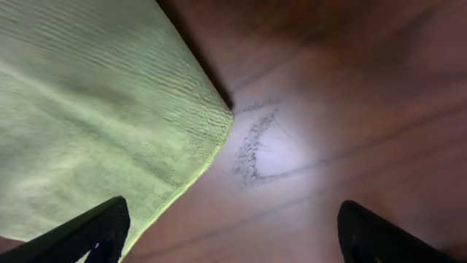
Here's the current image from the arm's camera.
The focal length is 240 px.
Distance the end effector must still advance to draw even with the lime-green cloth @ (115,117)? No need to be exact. approx. 0.05m
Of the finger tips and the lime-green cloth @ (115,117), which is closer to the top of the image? the lime-green cloth @ (115,117)
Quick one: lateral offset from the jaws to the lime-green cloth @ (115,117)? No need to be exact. 0.06m left
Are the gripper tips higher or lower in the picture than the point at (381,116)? lower
